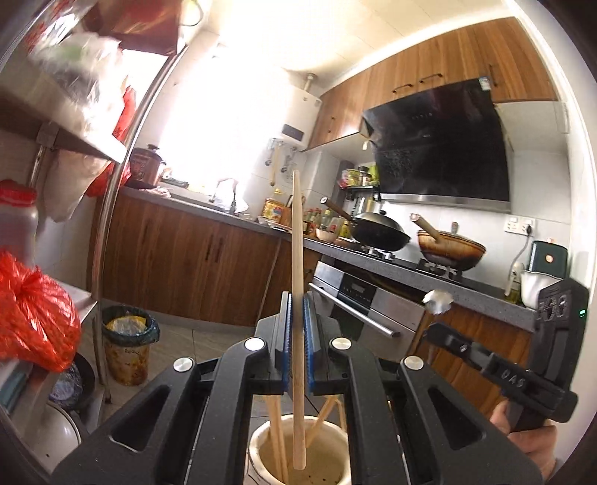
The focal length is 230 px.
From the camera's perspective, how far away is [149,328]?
0.727 metres

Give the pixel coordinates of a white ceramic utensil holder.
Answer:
[261, 444]

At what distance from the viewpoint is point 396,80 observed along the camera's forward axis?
1039mm

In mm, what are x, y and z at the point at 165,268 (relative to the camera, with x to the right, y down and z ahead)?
(-764, 138, 1193)

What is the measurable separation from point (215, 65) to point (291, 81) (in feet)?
2.478

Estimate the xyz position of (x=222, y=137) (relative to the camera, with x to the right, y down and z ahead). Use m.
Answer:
(-0.609, -0.908, 1.719)

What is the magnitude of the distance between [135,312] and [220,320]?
0.662 meters

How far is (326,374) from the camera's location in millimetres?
66

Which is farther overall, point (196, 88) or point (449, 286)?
point (196, 88)

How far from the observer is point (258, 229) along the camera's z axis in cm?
139.9

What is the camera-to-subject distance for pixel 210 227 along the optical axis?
1278 mm

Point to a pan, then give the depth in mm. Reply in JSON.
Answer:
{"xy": [450, 248], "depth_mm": 695}

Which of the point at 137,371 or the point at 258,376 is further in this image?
the point at 137,371

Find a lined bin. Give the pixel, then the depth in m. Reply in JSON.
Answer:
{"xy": [127, 336], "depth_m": 0.616}

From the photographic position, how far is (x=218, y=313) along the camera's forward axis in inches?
54.71

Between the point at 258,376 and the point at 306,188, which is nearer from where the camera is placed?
the point at 258,376

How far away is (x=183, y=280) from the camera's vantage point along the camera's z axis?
1252 millimetres

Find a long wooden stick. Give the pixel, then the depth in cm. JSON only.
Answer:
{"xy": [297, 239], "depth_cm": 13.2}

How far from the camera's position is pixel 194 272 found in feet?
4.193

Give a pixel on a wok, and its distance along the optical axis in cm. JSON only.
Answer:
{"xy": [377, 231], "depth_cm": 103.6}

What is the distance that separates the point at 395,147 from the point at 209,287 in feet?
4.645

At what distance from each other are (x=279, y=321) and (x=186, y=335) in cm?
142.3
